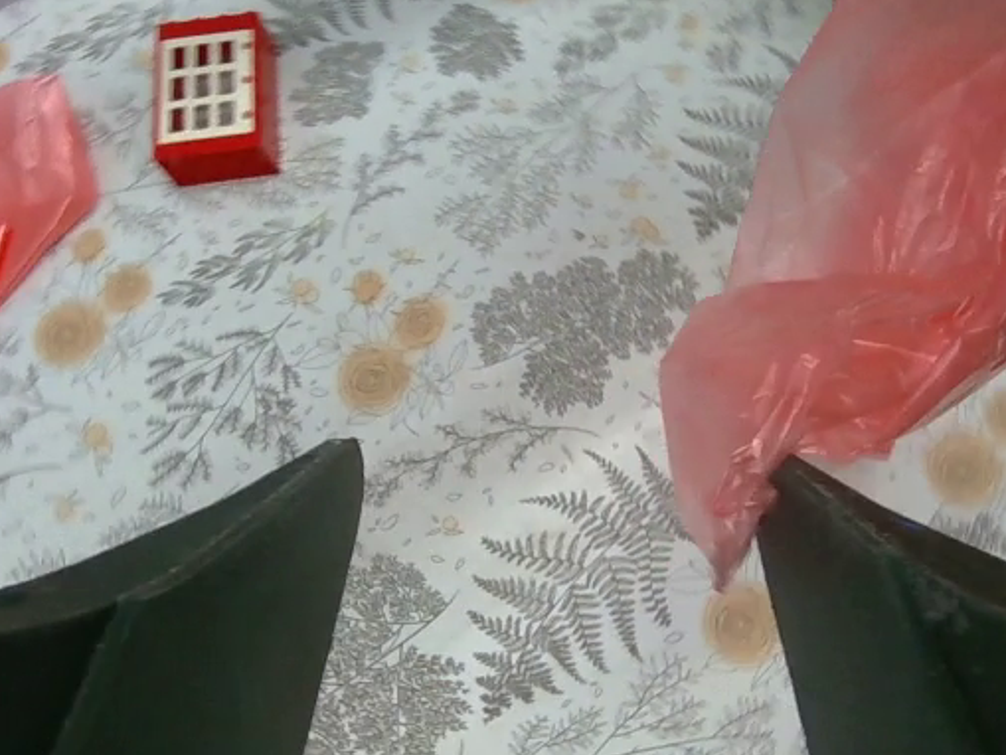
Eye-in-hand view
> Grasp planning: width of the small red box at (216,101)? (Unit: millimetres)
Something like 69mm.
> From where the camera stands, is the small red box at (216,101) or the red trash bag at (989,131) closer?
The red trash bag is in front.
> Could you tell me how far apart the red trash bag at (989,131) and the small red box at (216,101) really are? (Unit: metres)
Best guess: 0.434m.
